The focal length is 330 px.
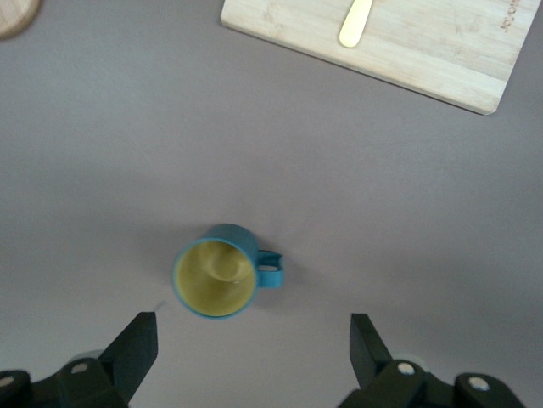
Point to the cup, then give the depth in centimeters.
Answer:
(216,275), 39.2 centimeters

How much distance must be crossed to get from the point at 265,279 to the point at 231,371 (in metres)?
0.182

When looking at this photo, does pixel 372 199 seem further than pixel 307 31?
Yes

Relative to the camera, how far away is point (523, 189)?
15.65 inches

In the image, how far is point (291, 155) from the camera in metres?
0.397

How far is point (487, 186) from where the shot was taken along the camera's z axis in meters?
0.398

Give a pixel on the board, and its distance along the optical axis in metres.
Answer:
[423,52], 0.365 metres

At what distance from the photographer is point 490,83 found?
0.368 meters

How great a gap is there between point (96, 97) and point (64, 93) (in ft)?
0.128

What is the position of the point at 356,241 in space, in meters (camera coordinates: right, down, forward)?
(0.103, 0.042, 0.409)

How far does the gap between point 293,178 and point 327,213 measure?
60mm

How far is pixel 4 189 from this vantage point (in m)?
0.405

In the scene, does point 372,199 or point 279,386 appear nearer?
point 372,199

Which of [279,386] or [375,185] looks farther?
[279,386]

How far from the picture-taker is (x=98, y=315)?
1.391ft

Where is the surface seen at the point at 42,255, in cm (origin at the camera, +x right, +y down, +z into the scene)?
(-29.4, 6.1, 41.5)

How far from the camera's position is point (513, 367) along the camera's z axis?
426 millimetres

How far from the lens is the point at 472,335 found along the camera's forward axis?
1.382 feet

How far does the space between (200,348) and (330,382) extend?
0.176 m
